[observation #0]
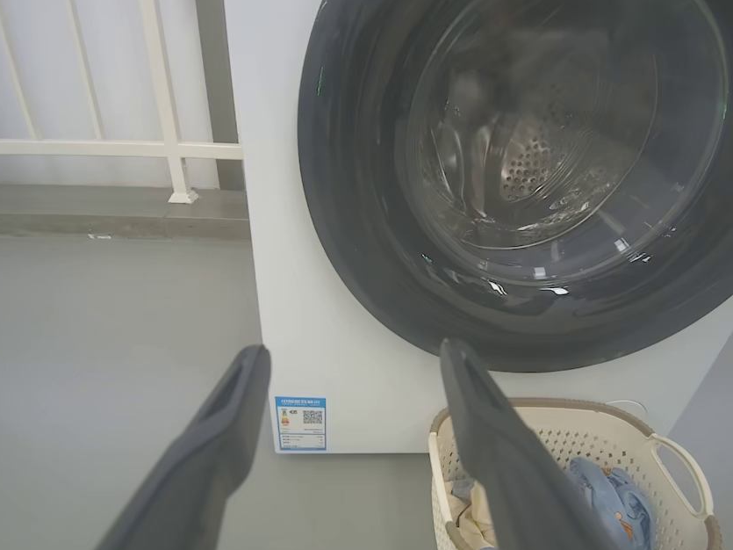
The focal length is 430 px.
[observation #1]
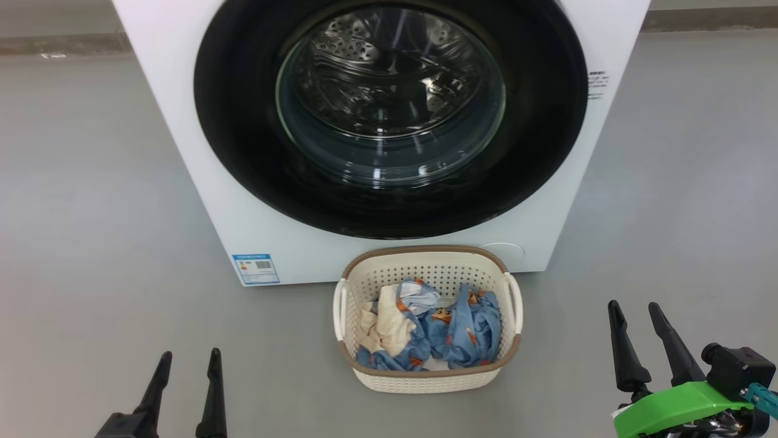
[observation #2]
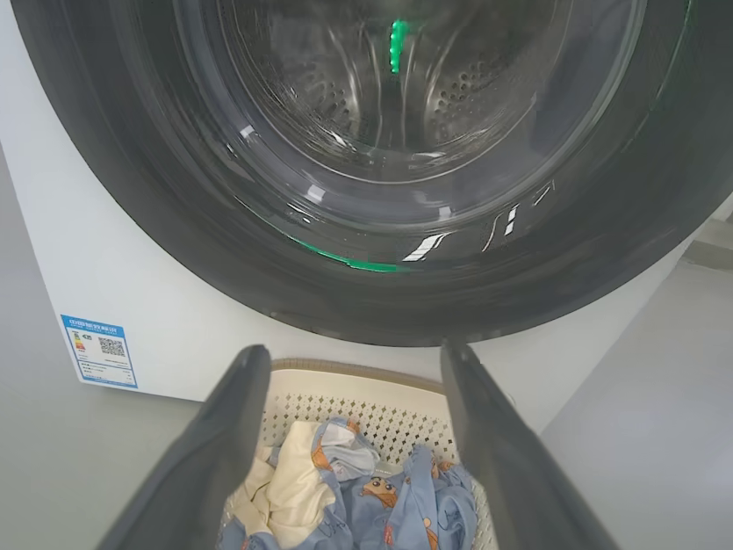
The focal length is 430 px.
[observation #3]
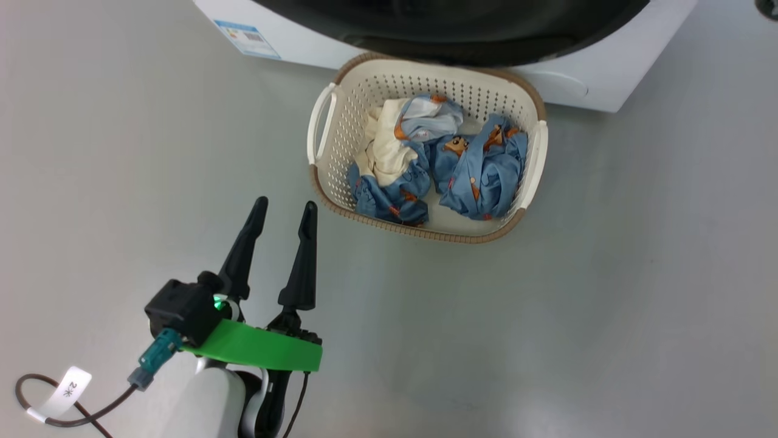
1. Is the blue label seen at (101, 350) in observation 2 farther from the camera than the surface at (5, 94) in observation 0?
no
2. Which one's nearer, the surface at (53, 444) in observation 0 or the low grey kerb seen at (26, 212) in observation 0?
the surface at (53, 444) in observation 0
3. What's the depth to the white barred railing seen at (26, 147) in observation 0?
around 128.6 centimeters
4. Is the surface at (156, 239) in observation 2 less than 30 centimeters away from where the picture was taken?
no
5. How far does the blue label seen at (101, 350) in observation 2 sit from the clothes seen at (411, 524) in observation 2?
around 38.7 centimeters
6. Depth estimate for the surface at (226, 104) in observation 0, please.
around 125.9 centimeters
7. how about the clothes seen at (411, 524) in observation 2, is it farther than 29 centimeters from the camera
yes
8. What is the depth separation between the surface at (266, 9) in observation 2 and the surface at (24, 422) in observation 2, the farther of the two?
around 16.3 centimeters
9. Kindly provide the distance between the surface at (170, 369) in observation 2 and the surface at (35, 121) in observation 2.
around 28.1 centimeters
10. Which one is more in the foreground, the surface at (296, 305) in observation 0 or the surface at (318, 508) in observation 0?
the surface at (296, 305) in observation 0
